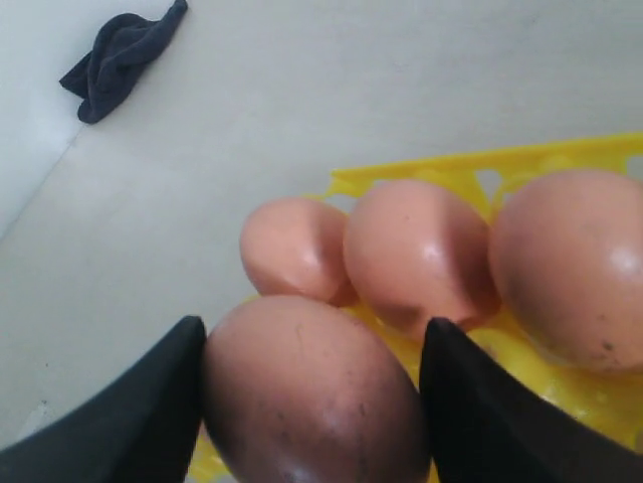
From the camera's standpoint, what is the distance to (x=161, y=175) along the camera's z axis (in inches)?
17.48

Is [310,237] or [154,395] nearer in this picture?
[154,395]

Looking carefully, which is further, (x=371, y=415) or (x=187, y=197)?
(x=187, y=197)

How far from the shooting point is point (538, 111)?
0.214 metres

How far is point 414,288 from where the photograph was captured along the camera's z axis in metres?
0.132

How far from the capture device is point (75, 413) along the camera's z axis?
0.077 meters

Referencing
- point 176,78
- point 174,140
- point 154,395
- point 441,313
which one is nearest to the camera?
point 154,395

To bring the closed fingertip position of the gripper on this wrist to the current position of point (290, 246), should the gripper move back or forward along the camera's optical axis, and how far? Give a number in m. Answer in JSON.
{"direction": "forward", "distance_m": 0.046}

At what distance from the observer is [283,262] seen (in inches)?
6.55

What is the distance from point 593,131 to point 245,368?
0.166 meters

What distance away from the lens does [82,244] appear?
480mm

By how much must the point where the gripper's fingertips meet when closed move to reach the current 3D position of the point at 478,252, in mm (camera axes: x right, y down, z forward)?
(43, -23, 14)

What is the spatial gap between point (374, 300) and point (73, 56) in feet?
2.299

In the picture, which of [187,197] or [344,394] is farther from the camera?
[187,197]

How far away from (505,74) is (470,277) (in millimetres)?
142

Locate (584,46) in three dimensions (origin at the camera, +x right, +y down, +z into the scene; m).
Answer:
(0.114, -0.075, 0.215)

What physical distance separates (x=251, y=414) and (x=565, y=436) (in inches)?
2.02

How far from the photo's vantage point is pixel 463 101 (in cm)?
24.6

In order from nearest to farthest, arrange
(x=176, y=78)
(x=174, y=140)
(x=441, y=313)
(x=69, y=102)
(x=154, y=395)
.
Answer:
1. (x=154, y=395)
2. (x=441, y=313)
3. (x=174, y=140)
4. (x=176, y=78)
5. (x=69, y=102)

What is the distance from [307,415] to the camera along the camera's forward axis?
87mm

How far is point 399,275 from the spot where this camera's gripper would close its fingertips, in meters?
0.030

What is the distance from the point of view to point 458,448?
0.093 meters

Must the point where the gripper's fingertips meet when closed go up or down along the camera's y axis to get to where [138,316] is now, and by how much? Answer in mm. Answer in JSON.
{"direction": "down", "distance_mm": 34}

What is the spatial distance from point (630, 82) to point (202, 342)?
0.611 feet

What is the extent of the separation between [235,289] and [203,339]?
0.595 feet

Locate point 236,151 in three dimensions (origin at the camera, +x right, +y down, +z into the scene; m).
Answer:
(-0.063, -0.052, 0.375)

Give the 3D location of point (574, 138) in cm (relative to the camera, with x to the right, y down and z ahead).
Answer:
(9.9, -3.2, 19.5)
